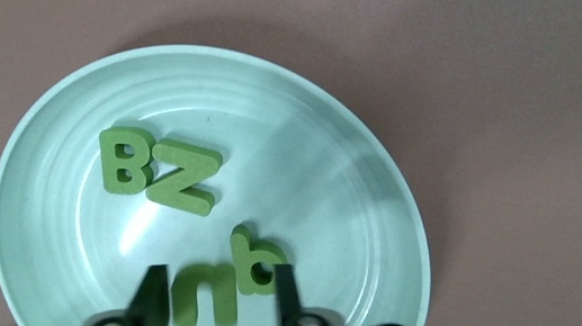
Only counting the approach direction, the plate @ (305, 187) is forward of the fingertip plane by 3.3 cm.
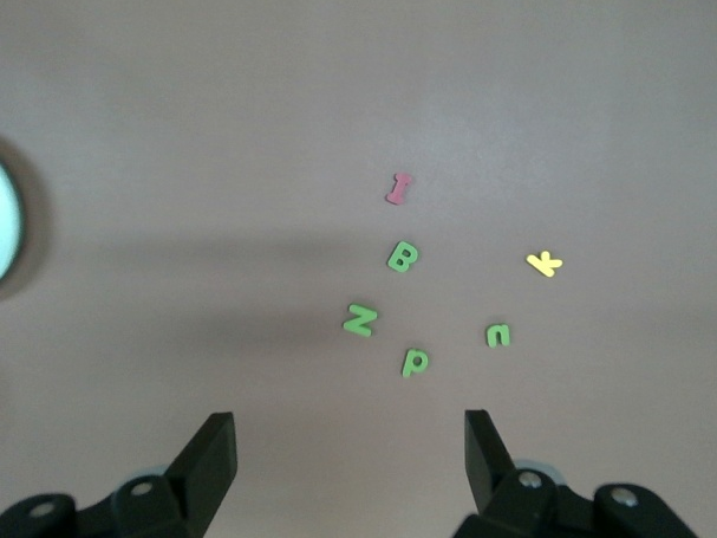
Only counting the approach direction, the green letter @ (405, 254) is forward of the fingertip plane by 33.8 cm.
